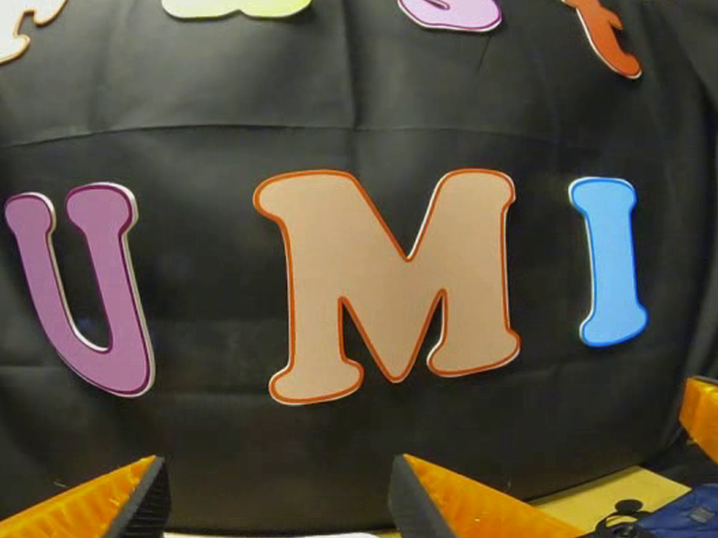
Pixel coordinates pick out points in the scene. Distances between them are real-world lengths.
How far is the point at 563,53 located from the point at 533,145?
245 millimetres

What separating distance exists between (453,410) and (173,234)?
0.47 m

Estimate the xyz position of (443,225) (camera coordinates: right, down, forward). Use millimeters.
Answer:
(111, -63, 556)

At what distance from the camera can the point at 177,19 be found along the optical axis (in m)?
0.52

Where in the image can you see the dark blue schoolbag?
(706,533)

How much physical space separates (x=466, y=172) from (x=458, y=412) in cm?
37.6

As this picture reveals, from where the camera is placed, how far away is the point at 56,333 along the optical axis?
48.8 centimetres

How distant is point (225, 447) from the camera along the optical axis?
536 mm

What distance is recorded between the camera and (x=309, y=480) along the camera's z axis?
0.56 metres

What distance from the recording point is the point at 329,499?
1.864 feet

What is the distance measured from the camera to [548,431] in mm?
619

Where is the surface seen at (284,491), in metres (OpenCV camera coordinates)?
(-0.097, 0.371, 0.557)

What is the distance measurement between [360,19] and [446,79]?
16.5 cm

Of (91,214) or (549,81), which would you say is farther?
(549,81)

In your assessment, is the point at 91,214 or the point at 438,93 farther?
the point at 438,93

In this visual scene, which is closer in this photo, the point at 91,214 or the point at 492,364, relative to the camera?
the point at 91,214

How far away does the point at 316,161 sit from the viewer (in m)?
0.54

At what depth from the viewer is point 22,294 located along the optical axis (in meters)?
0.48
